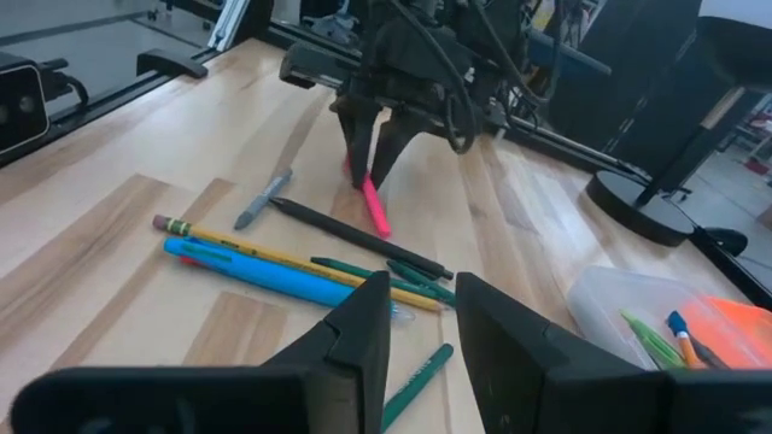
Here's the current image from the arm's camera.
If you stuck a marker halfway between the yellow pencil located at 175,227 and the green pencil located at 430,368, which side of the marker would the yellow pencil located at 175,227 be on, right or left?
A. left B. right
A
In a mirror-image copy of the picture, is the green pen located at 403,271 farther right than the yellow pencil located at 175,227?
A. no B. yes
A
If the green pen located at 403,271 tows the grey crayon located at 280,181 behind it, which way is the pair heading in the image, left or right?
A. left B. right
B
After mirroring the image top-to-bottom, which would appear higher, the grey crayon located at 280,181 or the green pen located at 403,271?
A. the grey crayon B. the green pen
B
Of the green pencil located at 430,368 and the grey crayon located at 280,181, how many sit further right in the photo than the grey crayon located at 280,181: one or none?
A. one B. none
A
